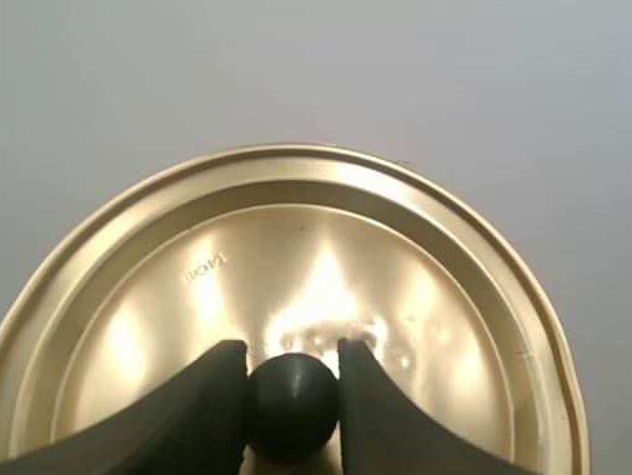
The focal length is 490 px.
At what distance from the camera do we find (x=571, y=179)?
347 millimetres

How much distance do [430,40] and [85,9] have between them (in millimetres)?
235

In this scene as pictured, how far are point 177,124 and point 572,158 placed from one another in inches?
11.22

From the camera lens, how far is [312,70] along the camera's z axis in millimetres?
342

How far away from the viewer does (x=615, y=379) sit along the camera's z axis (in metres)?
0.39

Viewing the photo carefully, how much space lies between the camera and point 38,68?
33.7 cm

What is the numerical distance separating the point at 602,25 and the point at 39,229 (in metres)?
0.42

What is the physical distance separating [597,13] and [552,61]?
0.04 meters

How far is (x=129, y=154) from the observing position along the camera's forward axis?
344mm

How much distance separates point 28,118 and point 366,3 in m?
0.24

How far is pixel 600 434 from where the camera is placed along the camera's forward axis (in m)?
0.41

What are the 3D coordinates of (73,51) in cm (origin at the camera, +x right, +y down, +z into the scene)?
(-16.5, -12.6, 33.8)

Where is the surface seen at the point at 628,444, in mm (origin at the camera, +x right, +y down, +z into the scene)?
(277, 184, 410)

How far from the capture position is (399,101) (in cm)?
34.2

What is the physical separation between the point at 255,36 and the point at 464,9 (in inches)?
5.75

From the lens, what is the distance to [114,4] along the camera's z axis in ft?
1.09

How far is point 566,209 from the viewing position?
1.152 feet

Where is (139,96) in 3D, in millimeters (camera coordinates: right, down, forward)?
(-122, -97, 343)
